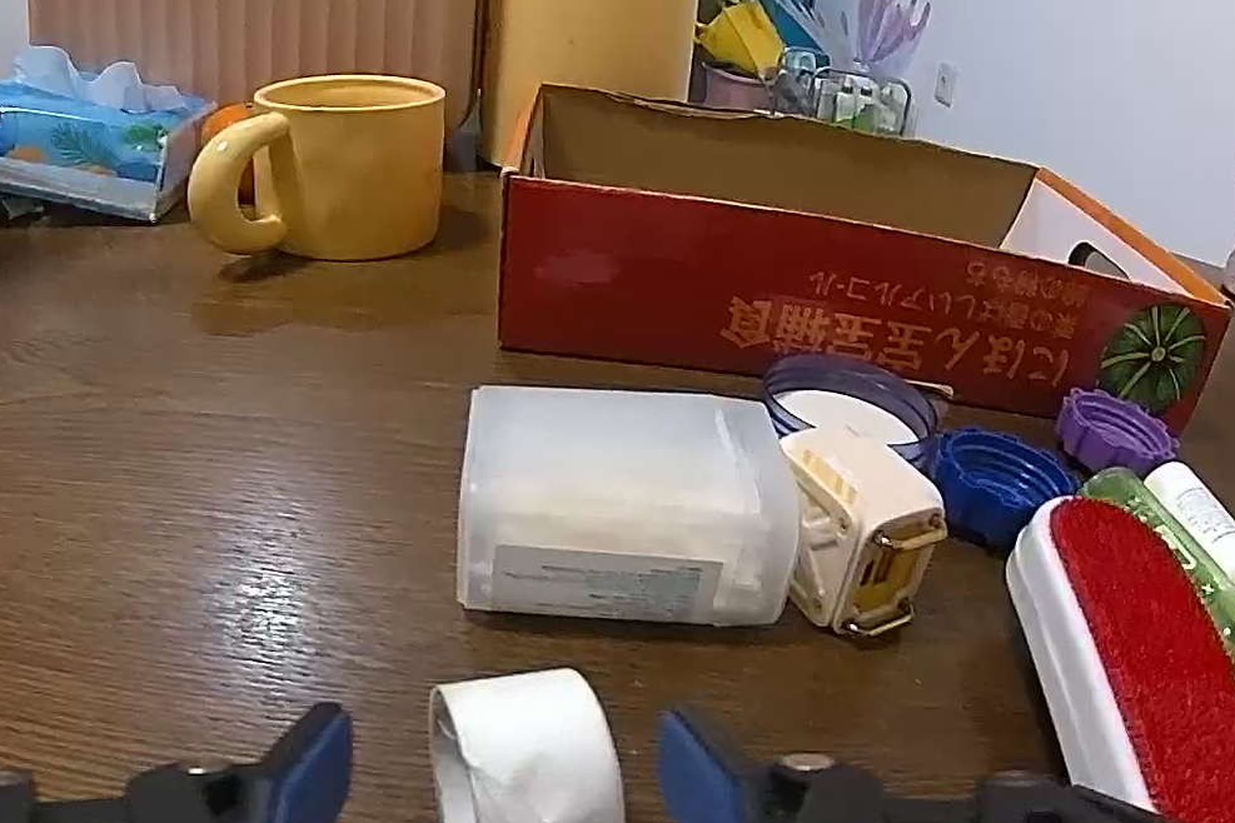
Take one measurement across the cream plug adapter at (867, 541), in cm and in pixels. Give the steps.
Physical size ≈ 5.6 cm
Edges: (859, 432), (874, 636)
Size in pixels = sqrt((874 - 859)^2 + (636 - 432)^2) = 205 px
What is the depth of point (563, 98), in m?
0.51
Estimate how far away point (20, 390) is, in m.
0.32
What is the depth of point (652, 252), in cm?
33.3
